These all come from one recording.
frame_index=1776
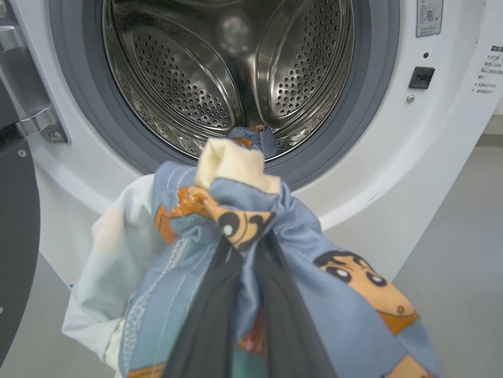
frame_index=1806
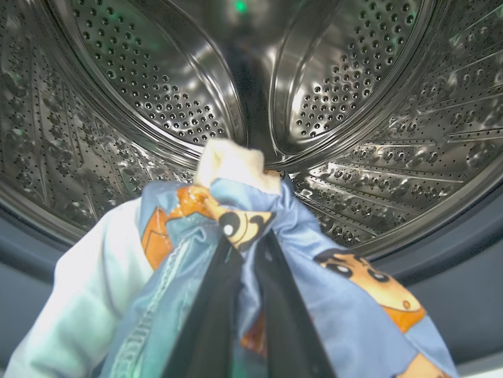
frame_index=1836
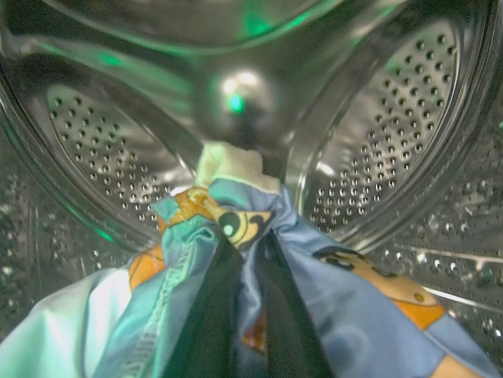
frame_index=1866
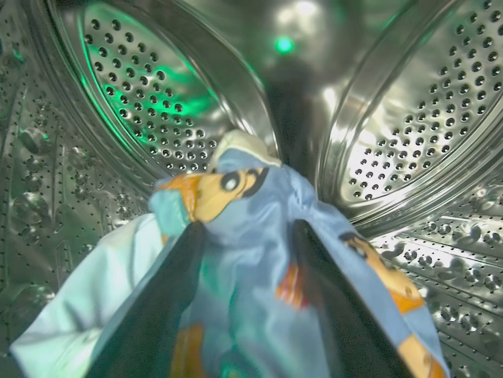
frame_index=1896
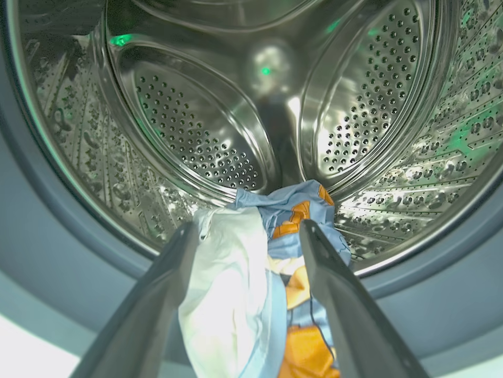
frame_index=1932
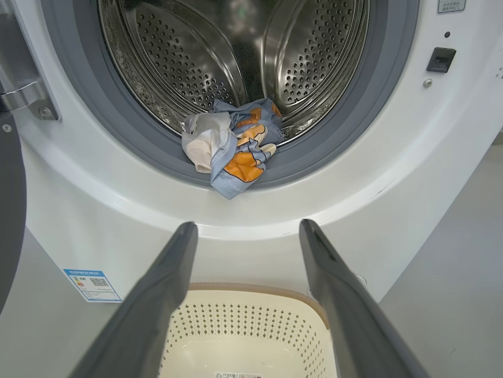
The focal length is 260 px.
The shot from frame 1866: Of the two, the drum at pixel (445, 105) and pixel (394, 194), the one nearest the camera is the drum at pixel (445, 105).
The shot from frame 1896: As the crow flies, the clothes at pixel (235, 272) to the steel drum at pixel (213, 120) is 0.334 m.
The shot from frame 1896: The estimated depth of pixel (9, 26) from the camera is 0.121 m.
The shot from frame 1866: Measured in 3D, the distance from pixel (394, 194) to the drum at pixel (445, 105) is 0.118 m.
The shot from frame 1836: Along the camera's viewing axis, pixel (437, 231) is 0.290 m out.
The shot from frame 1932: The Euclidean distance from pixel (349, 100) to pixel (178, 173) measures 0.217 m.
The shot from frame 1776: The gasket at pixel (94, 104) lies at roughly 0.260 m from the camera.
